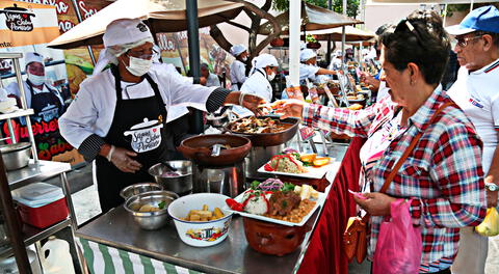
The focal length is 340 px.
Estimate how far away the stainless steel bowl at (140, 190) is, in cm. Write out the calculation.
Edges: (120, 195), (158, 184)
Actual span ~ 22.9 cm
Apparent span = sqrt((158 - 120)**2 + (195 - 184)**2) = 40 px
Distance = focal length * actual span / apparent span = 340 * 22.9 / 40 = 194.6 cm
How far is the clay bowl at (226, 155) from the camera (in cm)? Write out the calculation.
Edges: (178, 148), (250, 148)
Actual span ~ 37.2 cm
Apparent span = 250 - 178 = 72 px
Distance = focal length * actual span / apparent span = 340 * 37.2 / 72 = 175.7 cm
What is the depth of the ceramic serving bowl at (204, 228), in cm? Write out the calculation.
Edges: (168, 212), (233, 212)
Actual span ~ 27.9 cm
Apparent span = 233 - 168 = 65 px
Distance = focal length * actual span / apparent span = 340 * 27.9 / 65 = 145.9 cm
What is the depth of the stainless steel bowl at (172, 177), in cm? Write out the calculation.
Edges: (148, 173), (192, 173)
Actual span ~ 24.8 cm
Apparent span = 192 - 148 = 44 px
Distance = focal length * actual span / apparent span = 340 * 24.8 / 44 = 191.6 cm
